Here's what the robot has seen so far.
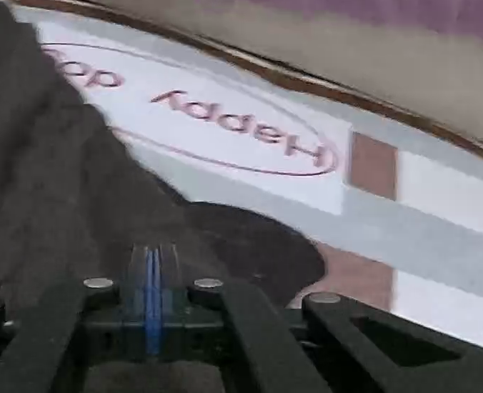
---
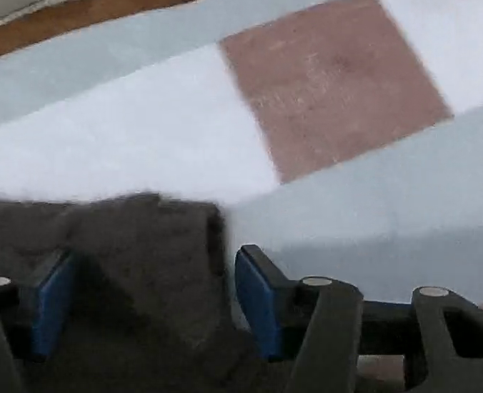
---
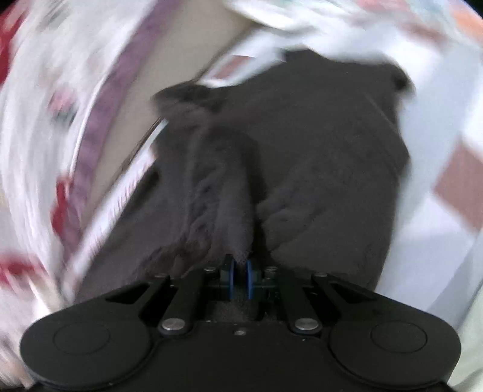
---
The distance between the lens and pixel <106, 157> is forty-two centimetres.
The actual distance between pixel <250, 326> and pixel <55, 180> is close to fifty-three centimetres.
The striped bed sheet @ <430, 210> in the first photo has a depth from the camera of forty-one centimetres.
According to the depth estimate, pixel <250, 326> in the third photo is six centimetres from the camera.
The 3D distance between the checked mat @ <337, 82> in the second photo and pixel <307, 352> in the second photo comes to twelve centimetres.
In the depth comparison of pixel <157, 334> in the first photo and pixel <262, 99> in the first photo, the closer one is pixel <157, 334> in the first photo.
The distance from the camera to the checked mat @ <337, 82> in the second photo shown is seventeen centimetres.
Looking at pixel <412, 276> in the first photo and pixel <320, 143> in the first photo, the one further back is pixel <320, 143> in the first photo.
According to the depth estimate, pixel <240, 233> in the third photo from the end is thirty-five centimetres from the camera.
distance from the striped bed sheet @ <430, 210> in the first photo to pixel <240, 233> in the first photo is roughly sixteen centimetres
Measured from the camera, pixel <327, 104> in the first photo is forty-seven centimetres away.
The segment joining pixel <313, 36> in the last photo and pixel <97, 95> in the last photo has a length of forty centimetres.
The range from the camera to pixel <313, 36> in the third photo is twenty-seven centimetres.
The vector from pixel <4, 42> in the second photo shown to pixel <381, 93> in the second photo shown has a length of fifteen centimetres.
